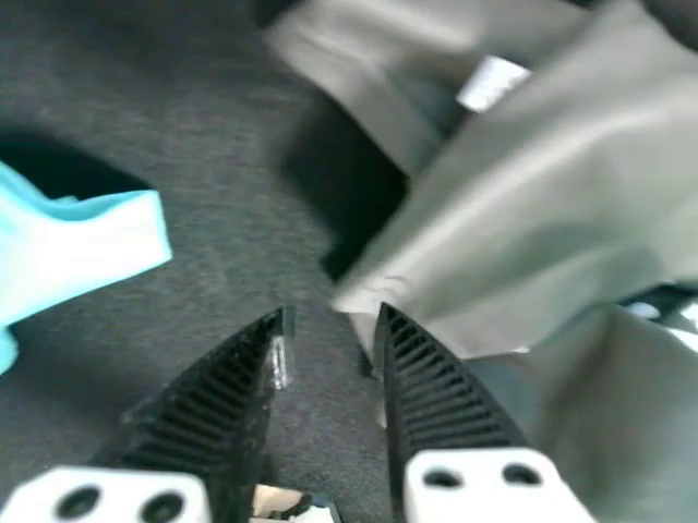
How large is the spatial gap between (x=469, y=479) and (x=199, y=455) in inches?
1.72

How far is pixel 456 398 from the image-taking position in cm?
9.4

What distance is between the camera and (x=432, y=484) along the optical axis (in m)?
0.077

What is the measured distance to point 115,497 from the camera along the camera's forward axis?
69 millimetres

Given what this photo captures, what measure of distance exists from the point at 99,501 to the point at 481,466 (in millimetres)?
56

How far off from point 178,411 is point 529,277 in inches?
6.07

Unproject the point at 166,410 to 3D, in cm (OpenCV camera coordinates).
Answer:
(-3.1, 2.8, 9.0)

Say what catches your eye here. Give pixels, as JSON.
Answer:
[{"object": "grey shirt", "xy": [524, 219]}]

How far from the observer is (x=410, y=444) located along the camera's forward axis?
85mm

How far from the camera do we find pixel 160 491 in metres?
0.070

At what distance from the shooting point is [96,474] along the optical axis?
0.072 m

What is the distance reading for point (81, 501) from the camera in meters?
0.071

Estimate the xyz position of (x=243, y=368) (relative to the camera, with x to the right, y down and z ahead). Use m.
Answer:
(-0.020, 0.024, 0.105)

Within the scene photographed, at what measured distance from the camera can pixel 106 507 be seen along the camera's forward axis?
0.222 ft
